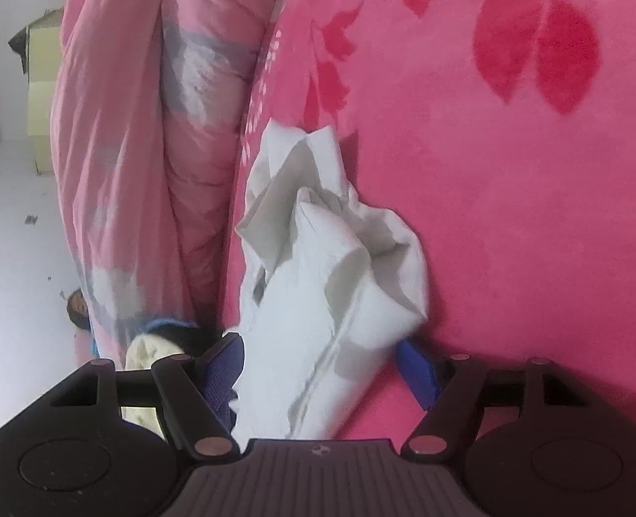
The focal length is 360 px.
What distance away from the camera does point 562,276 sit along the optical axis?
91mm

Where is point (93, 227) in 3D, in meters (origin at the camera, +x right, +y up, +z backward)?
(-0.385, 0.052, -0.545)

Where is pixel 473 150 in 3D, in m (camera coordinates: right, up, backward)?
(0.061, 0.042, -0.130)

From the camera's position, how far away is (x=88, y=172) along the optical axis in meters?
0.49

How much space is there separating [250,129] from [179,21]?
20.6 cm

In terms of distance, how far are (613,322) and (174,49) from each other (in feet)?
1.94

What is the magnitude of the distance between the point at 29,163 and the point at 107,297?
235.6 cm

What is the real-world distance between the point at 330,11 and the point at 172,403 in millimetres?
326

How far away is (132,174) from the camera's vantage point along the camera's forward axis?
20.59 inches

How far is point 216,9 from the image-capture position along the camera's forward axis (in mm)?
408

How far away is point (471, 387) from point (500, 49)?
0.397 ft

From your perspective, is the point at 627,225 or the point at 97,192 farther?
the point at 97,192

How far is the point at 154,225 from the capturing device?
1.948 ft

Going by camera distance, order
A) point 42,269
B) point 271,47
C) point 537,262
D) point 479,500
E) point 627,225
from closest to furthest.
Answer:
point 479,500 → point 627,225 → point 537,262 → point 271,47 → point 42,269

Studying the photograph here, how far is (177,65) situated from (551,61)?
0.53m

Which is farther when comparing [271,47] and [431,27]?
[271,47]

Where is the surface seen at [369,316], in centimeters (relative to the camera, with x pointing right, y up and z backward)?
(2.0, -2.3, -14.2)

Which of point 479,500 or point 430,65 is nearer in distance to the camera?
point 479,500

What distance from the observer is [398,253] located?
0.15m

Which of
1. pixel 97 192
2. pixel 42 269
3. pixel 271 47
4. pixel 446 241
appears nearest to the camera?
pixel 446 241

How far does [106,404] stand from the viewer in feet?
0.22

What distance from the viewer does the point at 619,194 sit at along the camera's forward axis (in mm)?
73

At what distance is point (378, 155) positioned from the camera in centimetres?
20.1
